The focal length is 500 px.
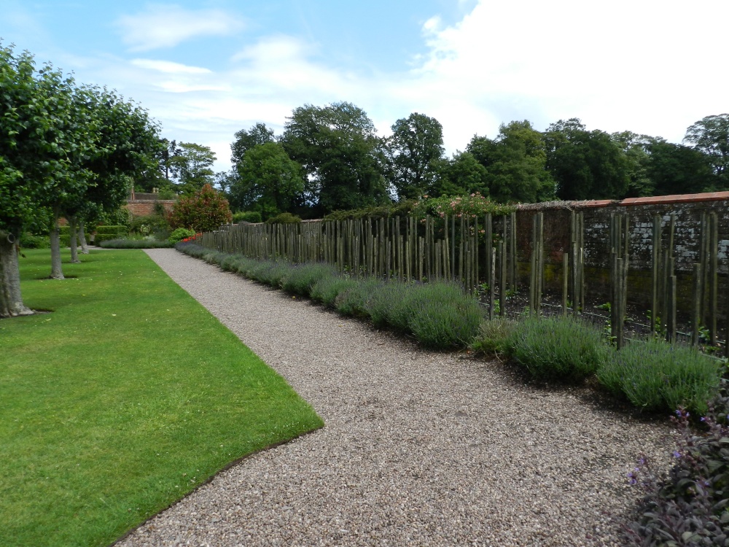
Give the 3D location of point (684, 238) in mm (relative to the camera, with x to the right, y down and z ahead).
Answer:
(4161, -459, 6543)

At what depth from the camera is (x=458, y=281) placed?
8.09 meters

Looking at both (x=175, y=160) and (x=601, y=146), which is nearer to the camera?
(x=601, y=146)

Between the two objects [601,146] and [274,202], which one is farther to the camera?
[274,202]

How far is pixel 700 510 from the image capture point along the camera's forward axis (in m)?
2.24

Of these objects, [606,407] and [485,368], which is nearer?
[606,407]

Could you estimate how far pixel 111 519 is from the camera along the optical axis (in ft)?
9.68

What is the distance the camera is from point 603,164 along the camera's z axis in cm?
4372

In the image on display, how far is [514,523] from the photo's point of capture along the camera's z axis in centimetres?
273

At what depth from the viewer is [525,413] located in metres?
4.21

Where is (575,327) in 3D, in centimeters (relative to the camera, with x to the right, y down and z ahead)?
(210, 54, 500)

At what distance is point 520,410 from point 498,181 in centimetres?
3672

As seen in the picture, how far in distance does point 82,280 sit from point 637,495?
16771 mm

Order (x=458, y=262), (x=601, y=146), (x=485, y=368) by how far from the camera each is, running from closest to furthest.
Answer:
(x=485, y=368), (x=458, y=262), (x=601, y=146)

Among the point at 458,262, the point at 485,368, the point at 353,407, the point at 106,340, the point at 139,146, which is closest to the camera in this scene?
the point at 353,407

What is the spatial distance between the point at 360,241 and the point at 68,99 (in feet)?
21.3

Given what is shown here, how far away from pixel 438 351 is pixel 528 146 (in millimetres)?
46055

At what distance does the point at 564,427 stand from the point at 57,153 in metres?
9.56

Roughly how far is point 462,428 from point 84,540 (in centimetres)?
263

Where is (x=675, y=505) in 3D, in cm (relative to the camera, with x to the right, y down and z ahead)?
(146, 108, 236)

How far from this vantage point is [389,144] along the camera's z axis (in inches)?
2280

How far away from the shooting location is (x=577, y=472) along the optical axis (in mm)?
3189

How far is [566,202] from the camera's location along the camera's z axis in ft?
29.3
